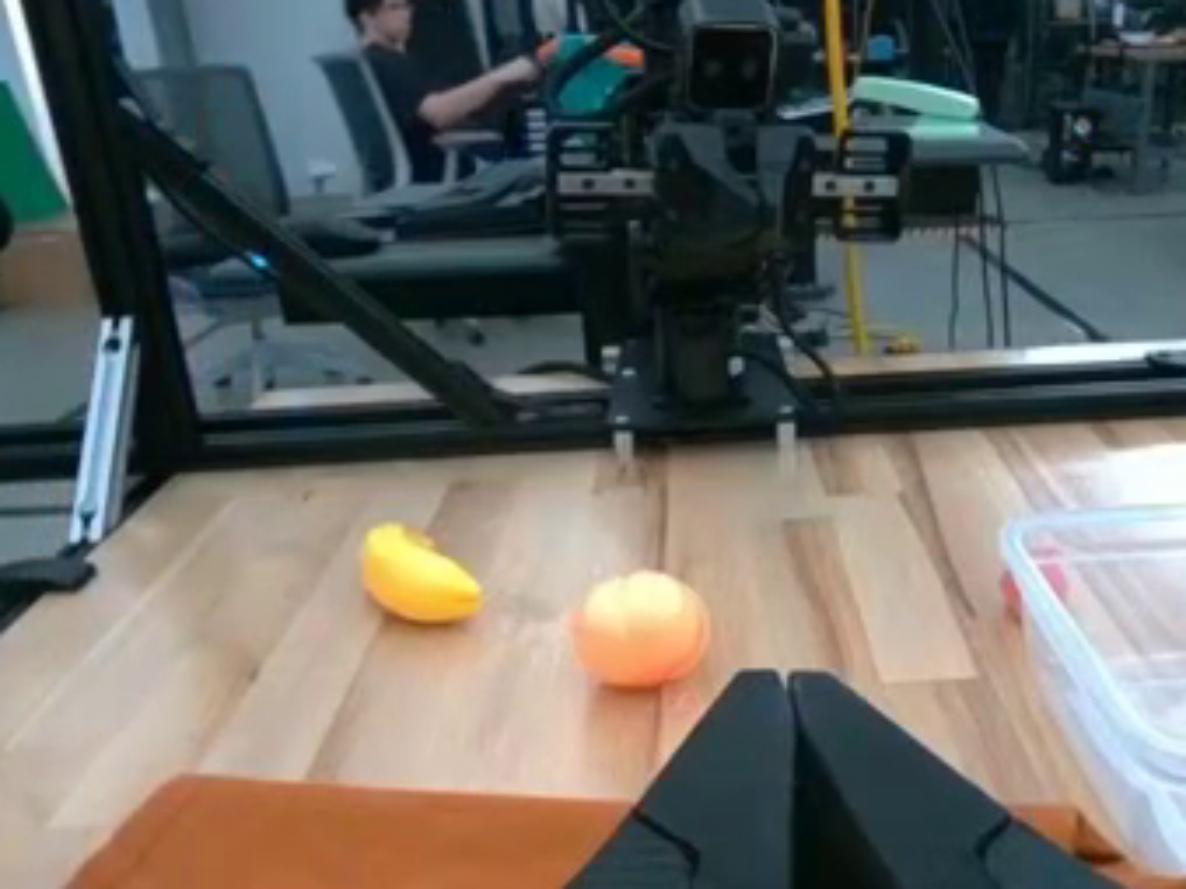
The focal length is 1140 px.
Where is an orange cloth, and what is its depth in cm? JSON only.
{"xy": [253, 866], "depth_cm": 37.5}
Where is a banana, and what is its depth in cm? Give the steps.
Pixel: (425, 586)
Opposite edges: (363, 539), (461, 619)
Size in the image = sqrt((461 - 363)^2 + (619 - 539)^2) = 127 px
True size ≈ 6.5 cm
Distance = focal length * true size / size in the image = 1140 * 6.5 / 127 = 58.3 cm
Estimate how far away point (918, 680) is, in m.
0.481
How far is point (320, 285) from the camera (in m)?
0.721
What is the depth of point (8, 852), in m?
0.407
